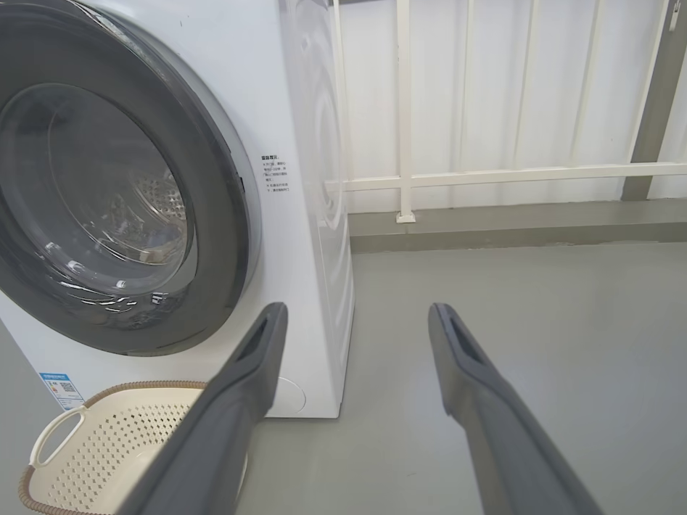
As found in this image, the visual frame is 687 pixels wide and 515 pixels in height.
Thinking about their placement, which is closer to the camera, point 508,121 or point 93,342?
point 93,342

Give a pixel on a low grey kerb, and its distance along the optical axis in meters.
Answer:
(572, 220), 1.192 meters

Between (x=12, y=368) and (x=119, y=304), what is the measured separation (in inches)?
24.98

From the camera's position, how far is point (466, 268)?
1.095 m

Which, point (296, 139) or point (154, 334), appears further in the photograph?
point (154, 334)

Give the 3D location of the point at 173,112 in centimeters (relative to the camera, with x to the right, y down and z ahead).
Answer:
(-17.4, -14.9, 36.3)

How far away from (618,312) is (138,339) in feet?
3.279

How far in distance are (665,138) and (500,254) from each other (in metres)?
0.676

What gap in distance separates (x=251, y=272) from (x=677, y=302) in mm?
1000

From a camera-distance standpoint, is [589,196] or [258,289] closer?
[258,289]

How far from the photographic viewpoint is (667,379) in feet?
2.079

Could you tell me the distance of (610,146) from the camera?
1.153 metres

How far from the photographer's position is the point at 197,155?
1.253 feet

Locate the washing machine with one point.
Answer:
(310,212)

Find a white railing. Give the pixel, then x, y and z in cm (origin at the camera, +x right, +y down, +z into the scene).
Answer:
(535, 169), at (63.8, -29.2, 116.8)

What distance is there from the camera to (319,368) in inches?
22.25

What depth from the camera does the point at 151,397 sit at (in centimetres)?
59.5

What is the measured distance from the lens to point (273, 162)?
0.422m

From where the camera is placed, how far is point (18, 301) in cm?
52.3

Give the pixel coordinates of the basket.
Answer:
[100,445]

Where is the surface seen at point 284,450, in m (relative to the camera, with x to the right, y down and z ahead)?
(-0.098, 0.324, 0.598)
